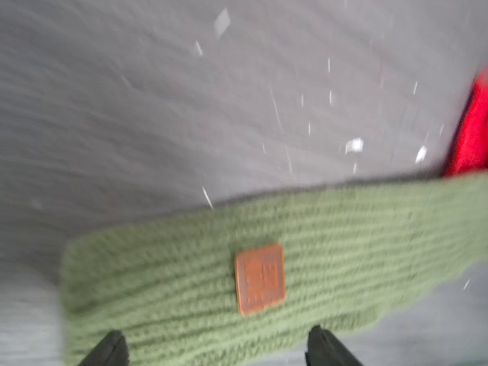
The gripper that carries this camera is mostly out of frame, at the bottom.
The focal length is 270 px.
the fabric at (x=372, y=242) L/R of the fingertips: right
axial distance tip to the small brown tag: 5.6 centimetres
left/right shift for the small brown tag: right: 2.9 centimetres
